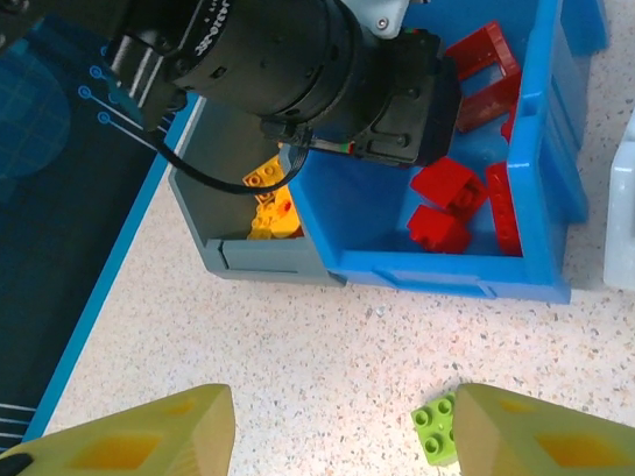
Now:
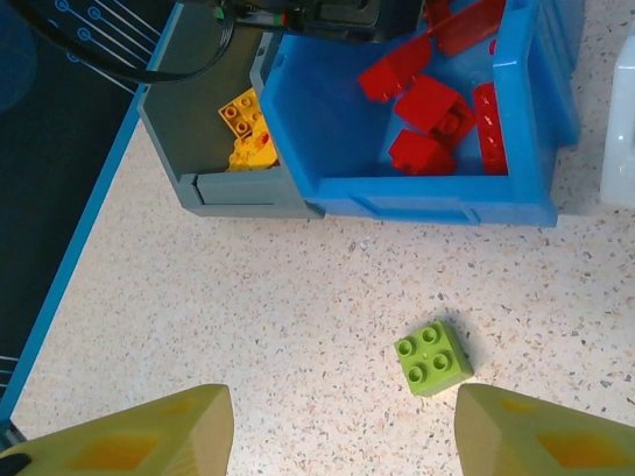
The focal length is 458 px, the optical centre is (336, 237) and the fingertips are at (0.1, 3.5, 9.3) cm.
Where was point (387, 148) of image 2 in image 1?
[405, 220]
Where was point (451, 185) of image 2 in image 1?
[469, 264]
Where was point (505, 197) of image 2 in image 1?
[520, 277]
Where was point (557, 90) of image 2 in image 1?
[564, 179]
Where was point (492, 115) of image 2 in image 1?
[503, 194]
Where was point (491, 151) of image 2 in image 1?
[504, 229]
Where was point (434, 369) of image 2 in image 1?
[450, 441]
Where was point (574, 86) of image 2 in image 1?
[579, 168]
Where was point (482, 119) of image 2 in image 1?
[496, 197]
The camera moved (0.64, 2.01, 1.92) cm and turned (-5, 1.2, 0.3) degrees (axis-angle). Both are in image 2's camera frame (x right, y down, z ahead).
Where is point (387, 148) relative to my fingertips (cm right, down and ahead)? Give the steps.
In image 1: (405, 220)
Lens distortion: small
Corrected for the turn = (405, 220) rotated by (5, -1.2, -0.3) degrees = (395, 180)
Disparity in y = 180 - 148 = 32 px
Pixels from centre = 180 - 237 = -57 px
Depth = (focal length * move down - pixels from centre * move ahead) / disparity = (458 * 2.01 - (-57) * 1.92) / 32 = (920.58 - (-109.44)) / 32 = 1030.02 / 32 = 32.2 cm
Right of the camera = (x - centre x) * depth / focal length = (387 - 336) * 32.2 / 458 = 3.6 cm
Down from the camera = (y - centre y) * depth / focal length = (148 - 237) * 32.2 / 458 = -6.3 cm
From the fingertips = (right, down, depth) - fingertips = (3.6, -6.3, 32.2) - (0.1, 3.5, 9.3) = (3.5, -9.8, 22.9) cm
Between the fingers? no
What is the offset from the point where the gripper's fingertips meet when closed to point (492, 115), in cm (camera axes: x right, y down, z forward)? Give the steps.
In image 1: (503, 194)
Lens distortion: small
Corrected for the turn = (503, 194) rotated by (5, -1.2, -0.3) degrees = (494, 153)
Disparity in y = 153 - 115 = 38 px
Pixels from centre = 153 - 237 = -84 px
Depth = (focal length * move down - pixels from centre * move ahead) / disparity = (458 * 2.01 - (-84) * 1.92) / 38 = (920.58 - (-161.28)) / 38 = 1081.86 / 38 = 28.5 cm
Right of the camera = (x - centre x) * depth / focal length = (492 - 336) * 28.5 / 458 = 9.7 cm
Down from the camera = (y - centre y) * depth / focal length = (115 - 237) * 28.5 / 458 = -7.6 cm
From the fingertips = (right, down, depth) - fingertips = (9.7, -7.6, 28.5) - (0.1, 3.5, 9.3) = (9.6, -11.1, 19.2) cm
Between the fingers? no
